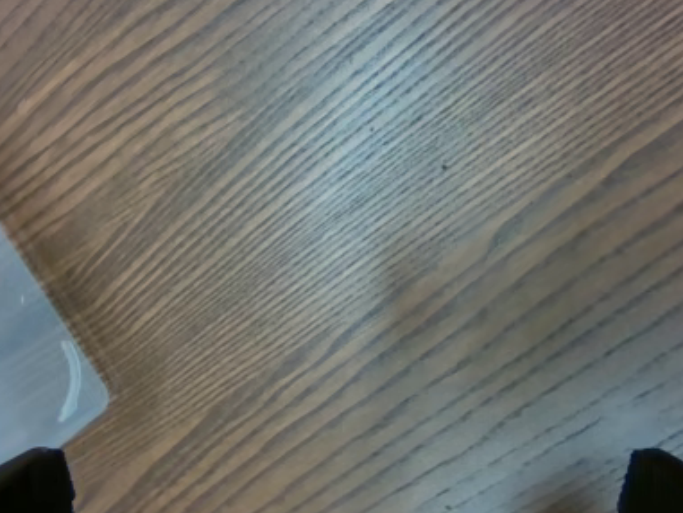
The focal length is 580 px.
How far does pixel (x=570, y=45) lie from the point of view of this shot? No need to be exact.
about 21 cm
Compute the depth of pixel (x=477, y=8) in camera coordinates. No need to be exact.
about 22 cm
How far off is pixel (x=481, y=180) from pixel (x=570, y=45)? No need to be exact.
about 6 cm
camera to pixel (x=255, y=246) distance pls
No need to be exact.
about 25 cm
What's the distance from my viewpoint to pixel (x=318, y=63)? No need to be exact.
about 23 cm
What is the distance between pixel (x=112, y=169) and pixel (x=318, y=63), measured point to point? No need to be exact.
about 10 cm
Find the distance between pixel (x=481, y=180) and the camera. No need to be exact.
about 22 cm
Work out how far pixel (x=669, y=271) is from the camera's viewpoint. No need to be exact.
about 21 cm
